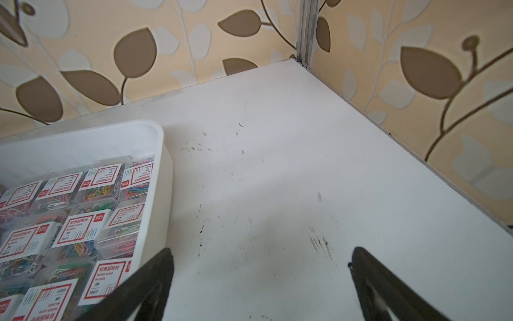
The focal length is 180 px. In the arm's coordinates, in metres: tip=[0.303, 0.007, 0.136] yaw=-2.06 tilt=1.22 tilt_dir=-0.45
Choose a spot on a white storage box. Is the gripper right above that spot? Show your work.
White storage box: pixel (59, 152)
Going straight down, the gripper lands at: (272, 298)
Offset right in the picture ≈ -0.304 m
Offset up in the picture ≈ 0.152 m
Picture right, in the arm's axes = (cos(yaw), sin(yaw)) = (cos(-2.06), sin(-2.06)) = (-0.470, -0.883)
Picture up, in the arm's axes = (-sin(yaw), cos(yaw)) = (0.883, -0.470)
Move = offset right · picture right + offset up · picture up = -0.304 · (-0.470, -0.883) + 0.152 · (0.883, -0.470) = (0.277, 0.197) m
Target = tip + move = (0.303, 0.007) + (0.277, 0.197) = (0.580, 0.204) m
Length of the move = √(0.277² + 0.197²) = 0.340 m
Lined up (within 0.02 m)? 0.340 ≥ 0.02, so no
